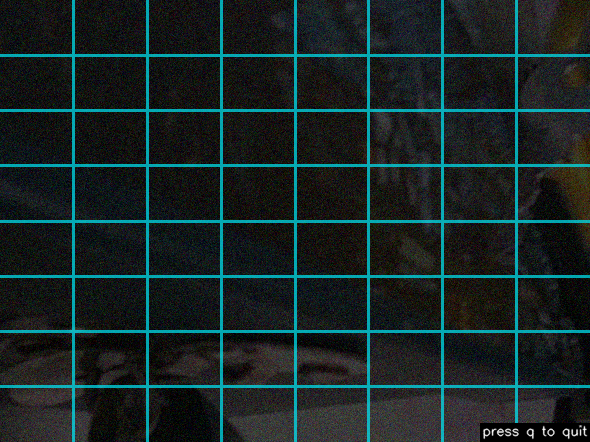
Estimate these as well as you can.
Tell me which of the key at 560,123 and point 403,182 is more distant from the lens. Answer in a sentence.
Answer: The key at 560,123 is deeper.
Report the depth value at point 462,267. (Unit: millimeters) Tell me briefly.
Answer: Somewhere near 86 millimetres.
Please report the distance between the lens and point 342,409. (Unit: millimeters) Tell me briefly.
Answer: Maybe 213 millimetres.
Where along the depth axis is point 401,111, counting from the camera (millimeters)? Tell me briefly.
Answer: Looks like 81 millimetres.
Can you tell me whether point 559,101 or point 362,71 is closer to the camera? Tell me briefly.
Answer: Looks like point 362,71.
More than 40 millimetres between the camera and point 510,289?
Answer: yes
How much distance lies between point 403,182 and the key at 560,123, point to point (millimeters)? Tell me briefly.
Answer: approx 38 millimetres
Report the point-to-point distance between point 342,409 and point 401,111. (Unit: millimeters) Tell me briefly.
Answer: Somewhere around 146 millimetres.
